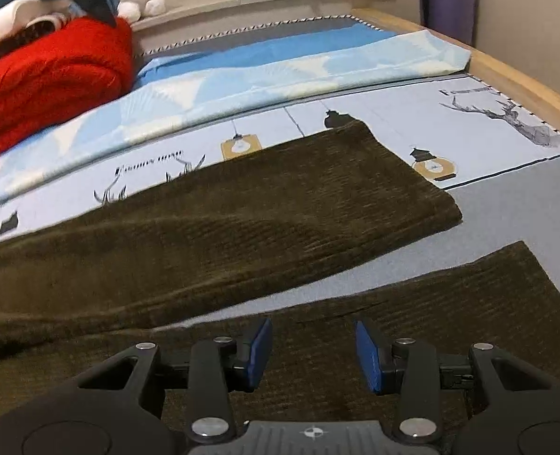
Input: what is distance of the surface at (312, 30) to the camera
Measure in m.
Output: 1.051 meters
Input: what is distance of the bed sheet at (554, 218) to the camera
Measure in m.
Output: 0.325 meters
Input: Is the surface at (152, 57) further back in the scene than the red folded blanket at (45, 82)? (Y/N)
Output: Y
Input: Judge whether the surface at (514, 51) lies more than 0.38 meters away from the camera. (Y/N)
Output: Y
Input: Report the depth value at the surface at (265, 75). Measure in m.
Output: 0.747 meters
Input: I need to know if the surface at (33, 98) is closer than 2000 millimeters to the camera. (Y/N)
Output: Y
